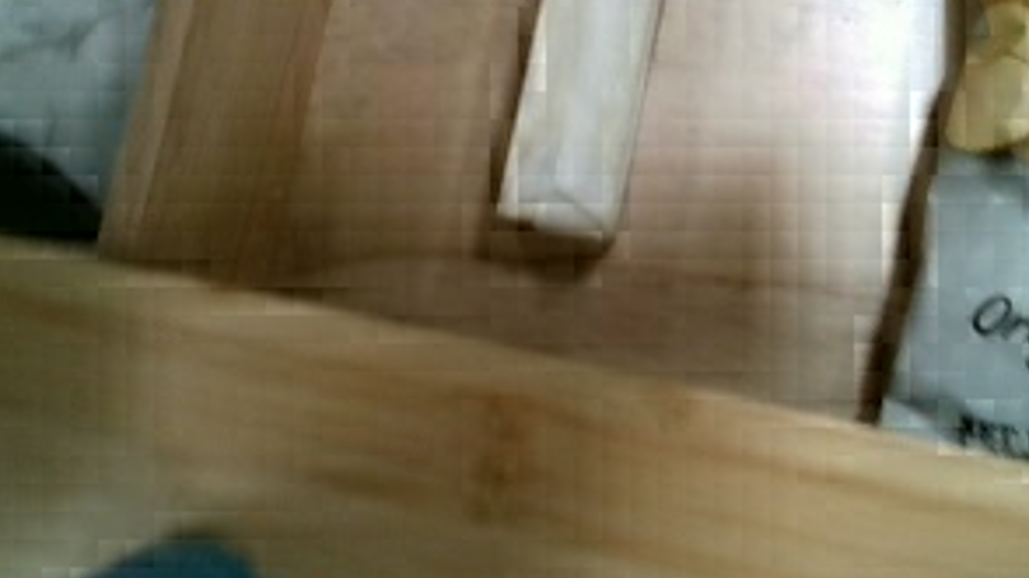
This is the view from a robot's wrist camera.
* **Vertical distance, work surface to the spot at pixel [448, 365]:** 13.0 centimeters
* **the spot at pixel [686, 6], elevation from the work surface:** 2.8 centimeters
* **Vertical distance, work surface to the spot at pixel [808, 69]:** 2.9 centimeters
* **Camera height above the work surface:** 32.6 centimeters
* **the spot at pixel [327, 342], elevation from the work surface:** 12.9 centimeters
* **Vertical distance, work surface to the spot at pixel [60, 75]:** 0.0 centimeters
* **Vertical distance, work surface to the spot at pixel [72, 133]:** 0.0 centimeters
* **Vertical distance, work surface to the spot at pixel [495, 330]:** 3.1 centimeters
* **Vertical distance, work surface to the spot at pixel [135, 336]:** 12.7 centimeters
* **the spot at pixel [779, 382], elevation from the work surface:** 3.2 centimeters
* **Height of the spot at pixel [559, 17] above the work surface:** 6.2 centimeters
